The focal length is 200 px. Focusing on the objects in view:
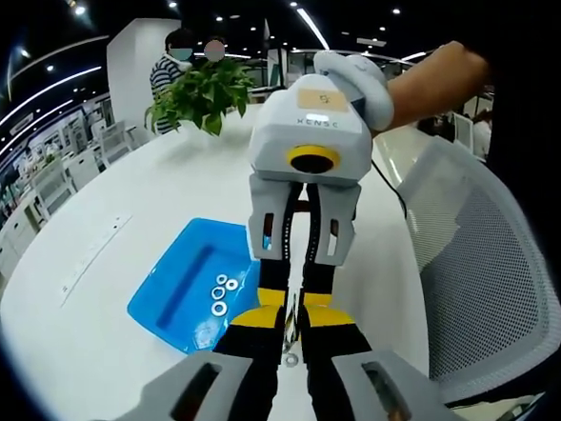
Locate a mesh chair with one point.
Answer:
[488,271]

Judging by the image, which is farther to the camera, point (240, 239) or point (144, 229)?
point (144, 229)

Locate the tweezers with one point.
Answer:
(289, 326)

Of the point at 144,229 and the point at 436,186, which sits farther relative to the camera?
the point at 144,229

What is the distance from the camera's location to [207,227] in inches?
10.71

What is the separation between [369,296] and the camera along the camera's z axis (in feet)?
0.71

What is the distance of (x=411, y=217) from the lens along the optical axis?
0.35 meters

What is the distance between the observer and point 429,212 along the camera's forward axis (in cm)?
30.8

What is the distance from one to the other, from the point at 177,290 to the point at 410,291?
1.011 ft

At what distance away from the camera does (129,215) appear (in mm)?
381

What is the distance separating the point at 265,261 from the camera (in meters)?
0.14

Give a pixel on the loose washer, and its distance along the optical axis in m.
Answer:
(292, 360), 0.163 m

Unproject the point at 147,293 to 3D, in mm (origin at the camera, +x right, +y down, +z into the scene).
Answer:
(-157, 95, 182)

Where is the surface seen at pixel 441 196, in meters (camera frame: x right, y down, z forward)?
(0.298, -0.028, 0.286)

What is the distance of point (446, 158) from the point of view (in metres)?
0.29

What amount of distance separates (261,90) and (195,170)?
160.0cm

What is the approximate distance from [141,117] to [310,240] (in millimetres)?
3271

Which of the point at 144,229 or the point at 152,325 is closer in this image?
the point at 152,325

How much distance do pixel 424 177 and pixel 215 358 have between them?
45.0cm

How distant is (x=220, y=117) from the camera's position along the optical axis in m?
0.57
